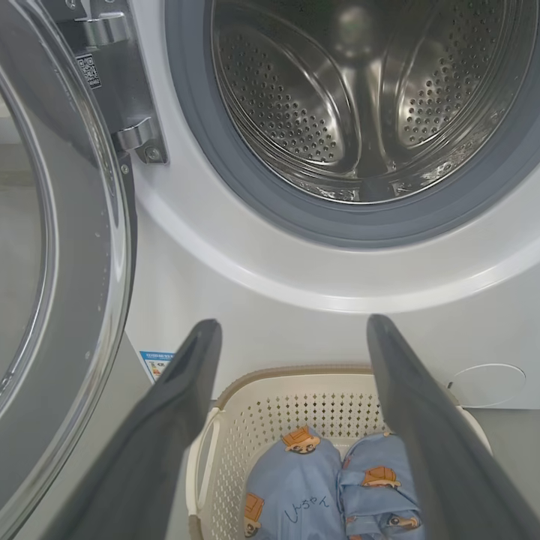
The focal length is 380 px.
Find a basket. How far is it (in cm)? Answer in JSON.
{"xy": [276, 400], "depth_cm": 48.9}
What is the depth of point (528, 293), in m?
0.392
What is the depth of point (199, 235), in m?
0.386
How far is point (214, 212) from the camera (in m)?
0.370
